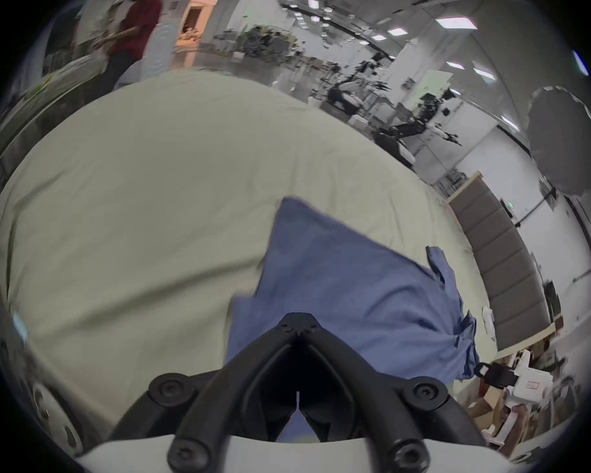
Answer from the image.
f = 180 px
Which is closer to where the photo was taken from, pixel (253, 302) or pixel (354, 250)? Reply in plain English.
I'd say pixel (253, 302).
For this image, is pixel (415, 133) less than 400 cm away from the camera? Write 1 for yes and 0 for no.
1
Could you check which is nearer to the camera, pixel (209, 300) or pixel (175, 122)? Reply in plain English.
That would be pixel (209, 300).
